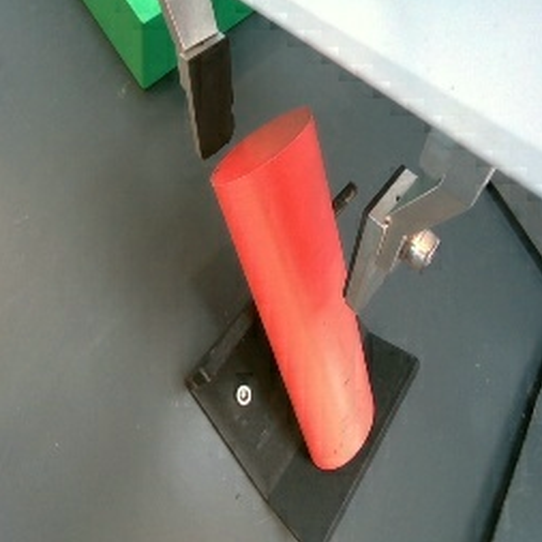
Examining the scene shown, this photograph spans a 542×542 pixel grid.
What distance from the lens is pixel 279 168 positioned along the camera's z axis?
12.9 cm

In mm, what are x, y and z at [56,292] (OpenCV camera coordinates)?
(-131, 10, 200)

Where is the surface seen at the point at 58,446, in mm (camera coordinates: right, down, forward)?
(-119, 74, 184)

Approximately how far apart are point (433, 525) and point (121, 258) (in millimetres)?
270

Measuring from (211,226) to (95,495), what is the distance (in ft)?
0.473

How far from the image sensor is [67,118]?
0.224m

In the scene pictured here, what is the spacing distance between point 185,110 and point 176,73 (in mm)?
25

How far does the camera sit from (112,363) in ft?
0.662

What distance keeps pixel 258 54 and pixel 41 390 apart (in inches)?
9.87

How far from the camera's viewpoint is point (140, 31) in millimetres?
208

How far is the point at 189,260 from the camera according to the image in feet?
0.761

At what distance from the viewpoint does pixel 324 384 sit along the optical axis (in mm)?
177

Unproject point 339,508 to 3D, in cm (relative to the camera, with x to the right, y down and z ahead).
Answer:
(4.0, 10.3, 19.3)

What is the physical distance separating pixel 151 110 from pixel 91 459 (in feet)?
0.594

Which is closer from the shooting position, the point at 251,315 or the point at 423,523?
the point at 251,315

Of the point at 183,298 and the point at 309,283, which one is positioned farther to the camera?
the point at 183,298

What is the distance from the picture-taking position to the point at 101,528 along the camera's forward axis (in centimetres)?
18.3

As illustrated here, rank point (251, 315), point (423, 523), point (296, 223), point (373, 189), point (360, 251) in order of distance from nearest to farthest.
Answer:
point (360, 251)
point (296, 223)
point (251, 315)
point (423, 523)
point (373, 189)

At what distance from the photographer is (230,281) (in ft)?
0.783

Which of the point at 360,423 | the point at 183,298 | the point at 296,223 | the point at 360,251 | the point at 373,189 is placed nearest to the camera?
the point at 360,251

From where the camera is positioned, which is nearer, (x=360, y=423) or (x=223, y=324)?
(x=360, y=423)

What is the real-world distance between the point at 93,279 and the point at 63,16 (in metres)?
0.152

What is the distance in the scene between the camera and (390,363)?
239mm
